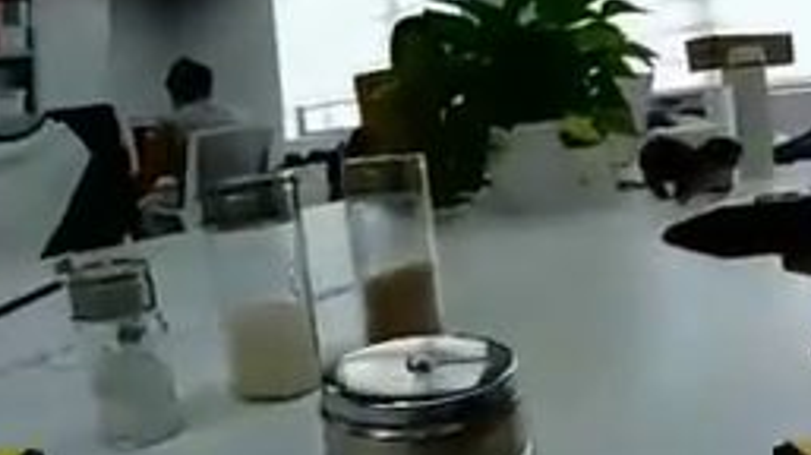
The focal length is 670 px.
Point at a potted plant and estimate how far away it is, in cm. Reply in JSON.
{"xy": [509, 83], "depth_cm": 96.2}
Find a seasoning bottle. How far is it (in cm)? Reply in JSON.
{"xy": [427, 437], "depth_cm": 11.7}
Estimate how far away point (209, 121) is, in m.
2.68
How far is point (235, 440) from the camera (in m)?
0.29
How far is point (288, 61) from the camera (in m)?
4.30
